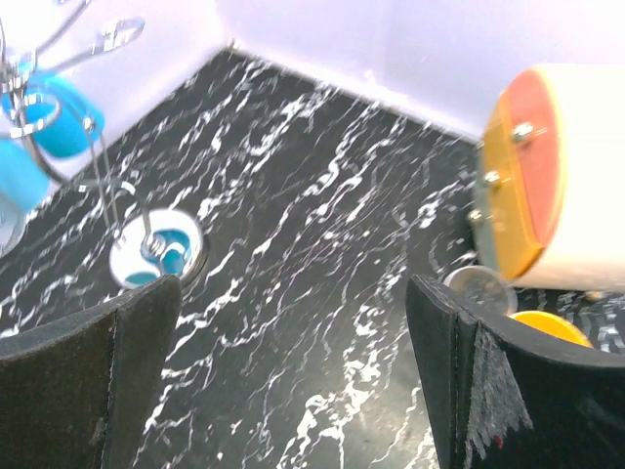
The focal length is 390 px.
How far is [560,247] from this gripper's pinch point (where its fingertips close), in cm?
30.6

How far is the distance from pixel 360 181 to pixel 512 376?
0.566 metres

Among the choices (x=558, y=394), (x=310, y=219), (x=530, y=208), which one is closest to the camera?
(x=558, y=394)

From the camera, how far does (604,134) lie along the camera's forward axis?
0.322m

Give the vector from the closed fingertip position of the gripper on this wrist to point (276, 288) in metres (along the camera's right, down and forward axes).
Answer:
(-0.043, 0.054, 0.392)

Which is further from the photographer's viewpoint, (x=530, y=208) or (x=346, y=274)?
(x=346, y=274)

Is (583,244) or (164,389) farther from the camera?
(164,389)

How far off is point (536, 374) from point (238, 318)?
1.588 feet

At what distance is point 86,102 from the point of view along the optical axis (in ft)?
1.500

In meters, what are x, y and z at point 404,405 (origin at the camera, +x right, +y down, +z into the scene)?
(0.108, 0.197, 0.453)

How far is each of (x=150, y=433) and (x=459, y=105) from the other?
67.1 cm

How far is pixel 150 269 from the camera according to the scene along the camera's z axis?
1.810ft

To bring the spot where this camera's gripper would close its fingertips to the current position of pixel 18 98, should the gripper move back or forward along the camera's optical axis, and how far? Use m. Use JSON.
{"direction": "forward", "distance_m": 0.175}

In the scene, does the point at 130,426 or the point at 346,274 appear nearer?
the point at 130,426

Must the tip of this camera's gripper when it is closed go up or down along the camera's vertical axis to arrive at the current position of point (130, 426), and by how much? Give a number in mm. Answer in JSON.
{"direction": "down", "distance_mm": 35}

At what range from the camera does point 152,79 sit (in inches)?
29.90

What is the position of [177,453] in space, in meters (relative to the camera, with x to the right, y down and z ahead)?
(-0.159, 0.251, 0.444)

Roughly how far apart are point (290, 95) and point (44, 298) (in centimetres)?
54.1

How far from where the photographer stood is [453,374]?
0.104 m

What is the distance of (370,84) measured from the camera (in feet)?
2.380

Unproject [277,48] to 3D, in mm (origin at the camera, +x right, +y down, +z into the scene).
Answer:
(-73, -393, 792)

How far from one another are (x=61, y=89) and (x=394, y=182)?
463 mm

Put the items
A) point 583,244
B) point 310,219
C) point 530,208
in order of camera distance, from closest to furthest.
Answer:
point 583,244, point 530,208, point 310,219

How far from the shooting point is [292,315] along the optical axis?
1.706ft

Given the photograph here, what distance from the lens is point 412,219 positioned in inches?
22.94

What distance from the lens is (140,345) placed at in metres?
0.111

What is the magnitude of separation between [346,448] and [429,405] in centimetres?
36.2
